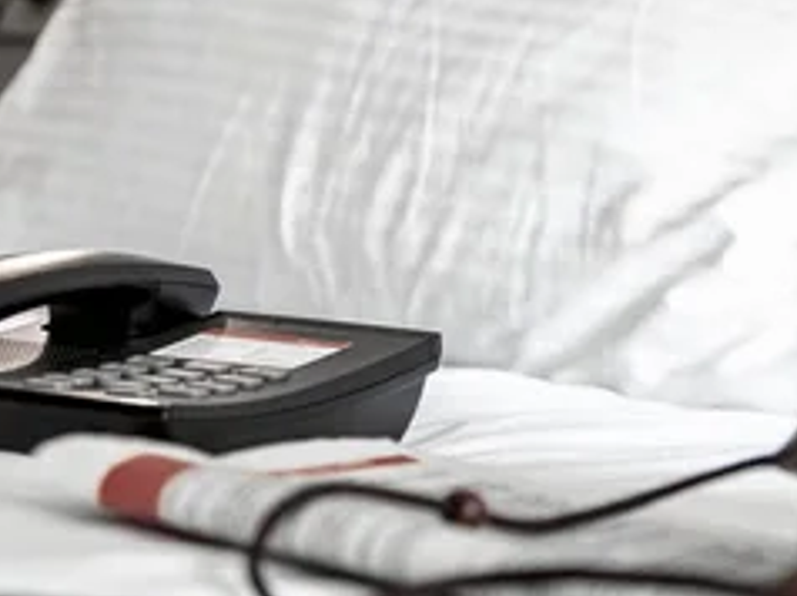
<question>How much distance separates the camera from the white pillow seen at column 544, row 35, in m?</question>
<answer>Looks like 1.698 m.</answer>
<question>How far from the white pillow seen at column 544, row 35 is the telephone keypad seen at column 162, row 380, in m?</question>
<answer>roughly 0.381 m</answer>
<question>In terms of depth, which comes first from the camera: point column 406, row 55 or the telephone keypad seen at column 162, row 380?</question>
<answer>The telephone keypad seen at column 162, row 380 is the nearer one.</answer>
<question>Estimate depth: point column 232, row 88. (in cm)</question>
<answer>Depth: 178.1 cm.</answer>
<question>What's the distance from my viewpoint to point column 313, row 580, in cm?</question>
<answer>110.1 cm.</answer>
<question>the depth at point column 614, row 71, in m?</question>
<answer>1.671 m or so.</answer>
